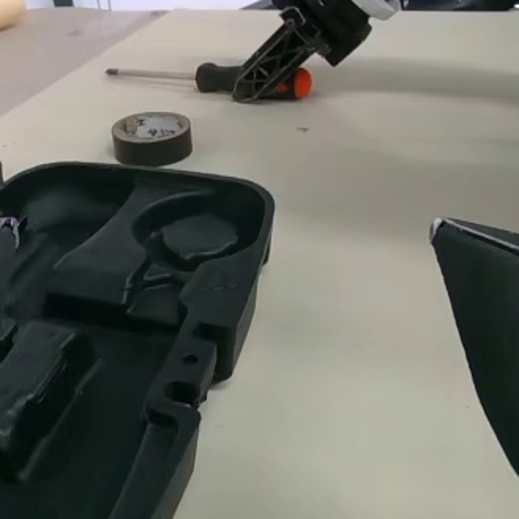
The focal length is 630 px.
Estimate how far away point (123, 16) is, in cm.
73.2
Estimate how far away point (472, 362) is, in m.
0.092
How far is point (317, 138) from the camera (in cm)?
37.9
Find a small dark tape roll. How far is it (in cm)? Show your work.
Position in the image: (152, 139)
Edge pixels: (112, 138), (190, 138)
Apparent size = 190 - 112 = 78 px
Real size ≈ 4.7 cm
Distance from the camera = focal length * real size / apparent size = 630 * 4.7 / 78 = 38.0 cm
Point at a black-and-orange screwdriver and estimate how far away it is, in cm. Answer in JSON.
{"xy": [215, 79], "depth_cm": 46.0}
